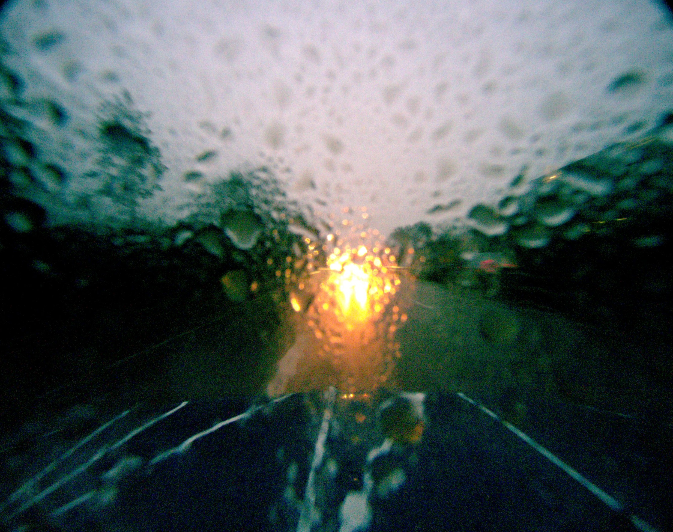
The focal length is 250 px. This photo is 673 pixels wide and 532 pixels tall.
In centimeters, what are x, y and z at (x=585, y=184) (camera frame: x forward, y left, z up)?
(2720, -2684, 873)

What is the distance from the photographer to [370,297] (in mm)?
12150

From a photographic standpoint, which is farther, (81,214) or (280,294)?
(81,214)

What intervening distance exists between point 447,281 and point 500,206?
33.8m

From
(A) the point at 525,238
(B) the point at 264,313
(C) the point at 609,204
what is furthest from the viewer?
(A) the point at 525,238

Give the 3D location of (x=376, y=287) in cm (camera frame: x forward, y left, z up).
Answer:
(1712, -271, -150)

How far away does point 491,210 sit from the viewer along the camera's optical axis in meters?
44.8

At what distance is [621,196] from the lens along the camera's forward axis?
25720 millimetres

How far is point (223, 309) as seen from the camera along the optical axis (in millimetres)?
10134

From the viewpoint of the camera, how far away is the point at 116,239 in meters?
15.0

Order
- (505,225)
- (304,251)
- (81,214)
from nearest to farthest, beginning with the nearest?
(81,214)
(505,225)
(304,251)

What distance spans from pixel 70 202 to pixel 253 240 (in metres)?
18.2

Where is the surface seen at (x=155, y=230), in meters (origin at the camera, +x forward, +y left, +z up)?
(18.96, 13.93, 2.67)

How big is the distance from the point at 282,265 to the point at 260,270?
11252 mm

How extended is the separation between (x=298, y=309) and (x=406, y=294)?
610 cm

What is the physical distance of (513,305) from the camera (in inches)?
375

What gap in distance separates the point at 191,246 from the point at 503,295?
19762 mm

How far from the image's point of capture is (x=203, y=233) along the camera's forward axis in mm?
18121

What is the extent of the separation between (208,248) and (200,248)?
48.7 inches

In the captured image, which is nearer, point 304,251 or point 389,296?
point 389,296

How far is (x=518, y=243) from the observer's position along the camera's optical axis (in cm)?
3935

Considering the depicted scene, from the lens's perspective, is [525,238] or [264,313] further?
[525,238]

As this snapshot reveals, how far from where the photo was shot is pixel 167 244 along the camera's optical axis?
62.7ft
